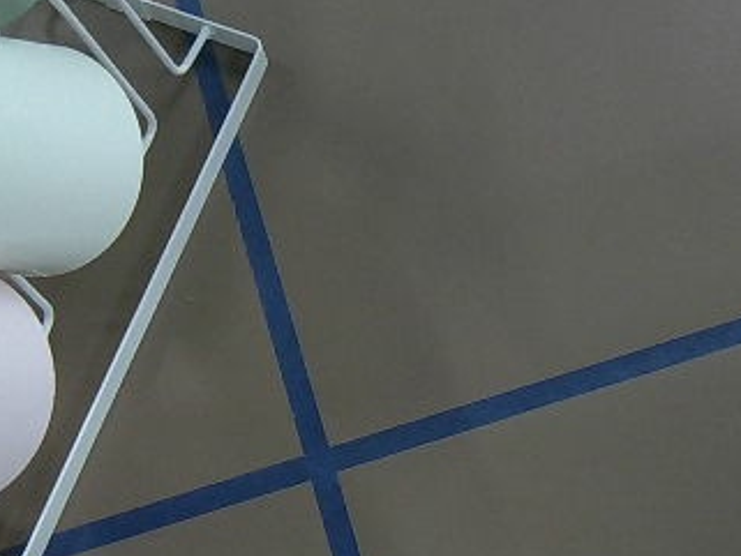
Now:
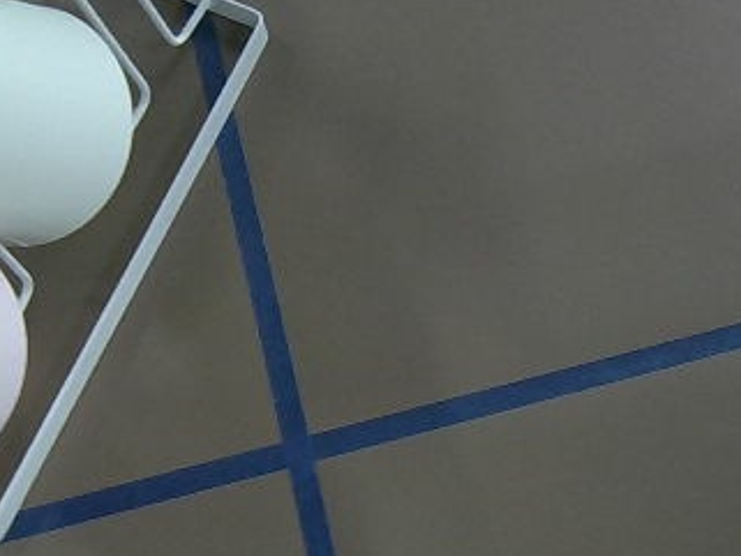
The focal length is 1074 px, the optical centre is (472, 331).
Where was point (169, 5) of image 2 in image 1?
[171, 36]
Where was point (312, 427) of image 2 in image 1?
[332, 440]
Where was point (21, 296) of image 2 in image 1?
[45, 324]
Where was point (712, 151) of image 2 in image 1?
[706, 150]
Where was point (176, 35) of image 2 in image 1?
[178, 65]
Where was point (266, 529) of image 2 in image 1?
[291, 540]
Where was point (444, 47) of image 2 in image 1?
[440, 63]
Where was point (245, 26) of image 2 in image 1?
[245, 53]
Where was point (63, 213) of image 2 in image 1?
[81, 243]
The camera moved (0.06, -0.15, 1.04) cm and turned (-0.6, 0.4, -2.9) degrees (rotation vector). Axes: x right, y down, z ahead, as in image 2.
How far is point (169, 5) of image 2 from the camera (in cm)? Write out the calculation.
Same point in image 1: (171, 36)
Lens distortion: small
Without the rotation = (171, 36) rotated by (0.6, -0.4, 2.9) degrees = (178, 8)
Shift in x = 178 − 169 = 9 px, too small to triangulate
Depth by eye ≈ 43.6 cm
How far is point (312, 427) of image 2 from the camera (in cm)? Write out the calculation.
Same point in image 1: (332, 440)
Lens distortion: small
Without the rotation = (332, 440) rotated by (0.6, -0.4, 2.9) degrees = (319, 421)
Shift in x = 319 − 312 = 7 px, too small to triangulate
Depth by eye ≈ 39.6 cm
